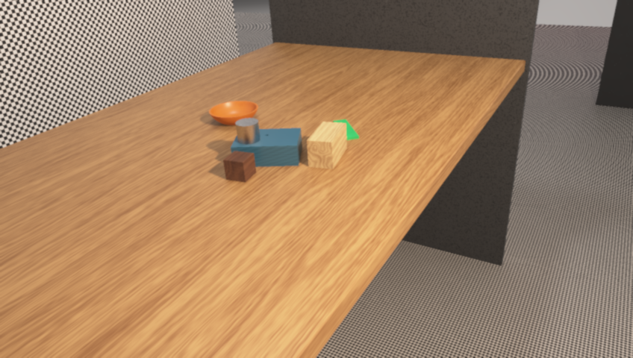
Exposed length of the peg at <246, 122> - 3.1 cm
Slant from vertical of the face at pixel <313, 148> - 0°
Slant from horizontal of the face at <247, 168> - 89°
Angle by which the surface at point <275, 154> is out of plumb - 0°
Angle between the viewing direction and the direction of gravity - 63°
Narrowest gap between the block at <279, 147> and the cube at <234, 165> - 1.0 cm
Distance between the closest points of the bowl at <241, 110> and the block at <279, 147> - 9.6 cm
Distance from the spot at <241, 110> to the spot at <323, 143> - 31.7 cm
